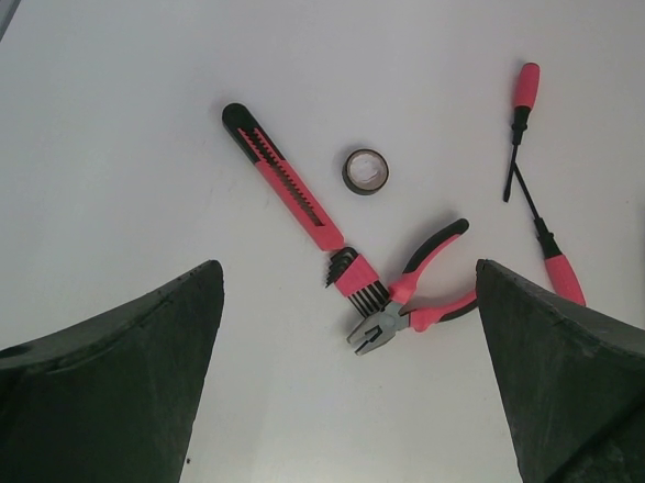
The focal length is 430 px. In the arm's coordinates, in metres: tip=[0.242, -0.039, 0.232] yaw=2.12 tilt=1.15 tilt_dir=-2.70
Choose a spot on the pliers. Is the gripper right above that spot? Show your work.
Pliers: pixel (379, 328)
Where the gripper would land: (289, 309)
Error right in the picture: about 0.074 m
Error up in the picture: about -0.016 m
Picture right, in the arm's axes = (cos(yaw), sin(yaw)) = (cos(2.12), sin(2.12)) = (-0.522, 0.853)
Picture up, in the arm's axes = (-sin(yaw), cos(yaw)) = (-0.853, -0.522)
Move = error right * picture right + error up * picture up = 0.074 * (-0.522, 0.853) + (-0.016) * (-0.853, -0.522) = (-0.025, 0.071) m
New position = tip + move = (0.242, -0.039) + (-0.025, 0.071) = (0.217, 0.032) m
Length of the move = sqrt((-0.025)^2 + 0.071^2) = 0.075 m
Lined up (within 0.02 m)? 0.075 >= 0.02, so no
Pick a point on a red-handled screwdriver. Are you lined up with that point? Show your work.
Red-handled screwdriver: pixel (529, 79)
Where the gripper would land: (289, 309)
Error right in the picture: about 0.249 m
Error up in the picture: about 0.245 m
Picture right, in the arm's axes = (cos(yaw), sin(yaw)) = (cos(2.12), sin(2.12)) = (-0.522, 0.853)
Picture up, in the arm's axes = (-sin(yaw), cos(yaw)) = (-0.853, -0.522)
Move = error right * picture right + error up * picture up = 0.249 * (-0.522, 0.853) + 0.245 * (-0.853, -0.522) = (-0.339, 0.085) m
New position = tip + move = (0.242, -0.039) + (-0.339, 0.085) = (-0.097, 0.046) m
Length of the move = sqrt((-0.339)^2 + 0.085^2) = 0.349 m
Lined up (within 0.02 m)? 0.349 >= 0.02, so no
